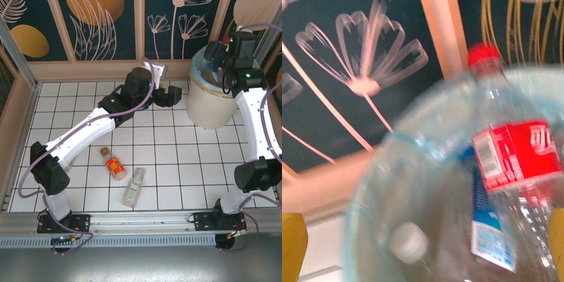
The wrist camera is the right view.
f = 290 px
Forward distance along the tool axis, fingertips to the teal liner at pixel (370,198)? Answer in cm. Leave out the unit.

11.7

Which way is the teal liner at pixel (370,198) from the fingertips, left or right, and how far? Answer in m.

left: 0.044

